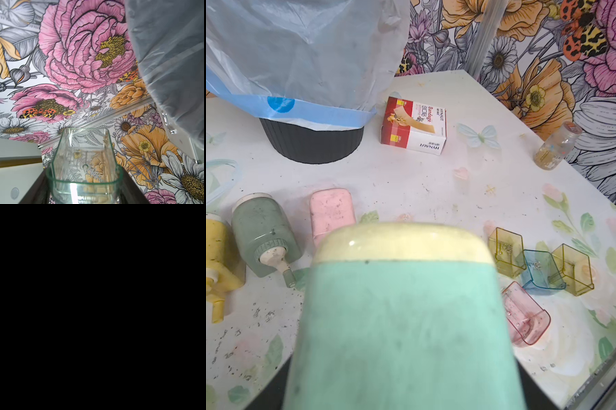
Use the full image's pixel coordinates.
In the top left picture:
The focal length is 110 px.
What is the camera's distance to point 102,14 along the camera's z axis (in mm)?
244

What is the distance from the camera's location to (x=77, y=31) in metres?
0.250

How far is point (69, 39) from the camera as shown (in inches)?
10.08

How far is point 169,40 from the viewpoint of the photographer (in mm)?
214

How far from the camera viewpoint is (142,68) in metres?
0.233

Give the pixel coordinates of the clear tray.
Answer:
(84, 167)

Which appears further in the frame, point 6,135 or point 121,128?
point 121,128

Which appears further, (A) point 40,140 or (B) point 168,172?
(A) point 40,140

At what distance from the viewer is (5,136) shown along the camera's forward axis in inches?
20.45

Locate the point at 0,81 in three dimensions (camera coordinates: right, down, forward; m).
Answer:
(-0.271, -0.051, 0.266)

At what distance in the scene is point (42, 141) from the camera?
0.764 metres

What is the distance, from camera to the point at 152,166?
652mm

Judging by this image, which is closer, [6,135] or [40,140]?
[6,135]

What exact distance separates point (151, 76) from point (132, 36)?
75 millimetres

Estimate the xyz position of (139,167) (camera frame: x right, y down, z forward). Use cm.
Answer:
(20.1, 33.7, 65.8)

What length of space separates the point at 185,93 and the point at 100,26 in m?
0.205

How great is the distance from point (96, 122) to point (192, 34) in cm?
61.4

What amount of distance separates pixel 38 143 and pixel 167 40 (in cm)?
88.2
